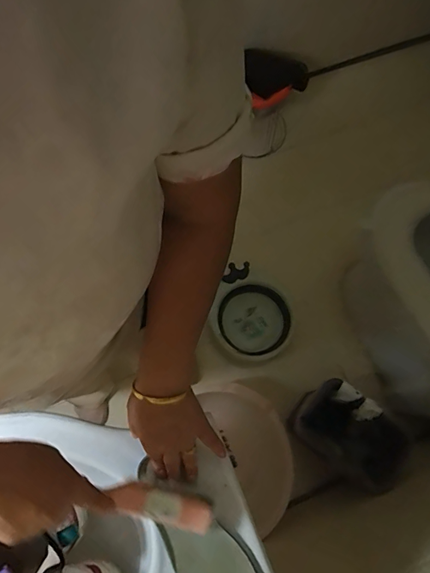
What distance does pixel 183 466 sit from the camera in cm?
45.3

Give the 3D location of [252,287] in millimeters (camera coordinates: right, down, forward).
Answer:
(123, 3, 1255)

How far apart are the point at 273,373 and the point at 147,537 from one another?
29.83 inches

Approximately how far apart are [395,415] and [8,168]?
1178 millimetres

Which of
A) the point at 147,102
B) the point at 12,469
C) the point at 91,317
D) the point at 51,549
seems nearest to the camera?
the point at 147,102

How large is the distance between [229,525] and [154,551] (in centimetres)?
9.9

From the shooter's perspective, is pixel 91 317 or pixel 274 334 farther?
pixel 274 334

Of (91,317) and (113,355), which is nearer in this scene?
(91,317)

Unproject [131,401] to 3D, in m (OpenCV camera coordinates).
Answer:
(-0.090, 0.124, 0.414)

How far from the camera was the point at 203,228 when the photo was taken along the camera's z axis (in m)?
0.315

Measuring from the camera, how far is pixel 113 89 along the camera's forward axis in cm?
15.1

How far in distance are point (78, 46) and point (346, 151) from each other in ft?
4.878

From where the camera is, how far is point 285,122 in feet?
4.884

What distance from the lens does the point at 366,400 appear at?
95.4 centimetres

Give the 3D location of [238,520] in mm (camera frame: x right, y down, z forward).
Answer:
(28, 280, 463)

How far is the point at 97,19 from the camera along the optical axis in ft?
0.455

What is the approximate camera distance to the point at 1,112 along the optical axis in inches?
5.54

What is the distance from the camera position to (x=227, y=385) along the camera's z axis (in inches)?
40.14

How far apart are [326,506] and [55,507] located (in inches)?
34.12

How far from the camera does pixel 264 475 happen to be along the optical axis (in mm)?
969

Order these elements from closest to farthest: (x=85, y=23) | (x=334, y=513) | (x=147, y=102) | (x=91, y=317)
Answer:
(x=85, y=23) < (x=147, y=102) < (x=91, y=317) < (x=334, y=513)

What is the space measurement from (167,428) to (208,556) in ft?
0.549
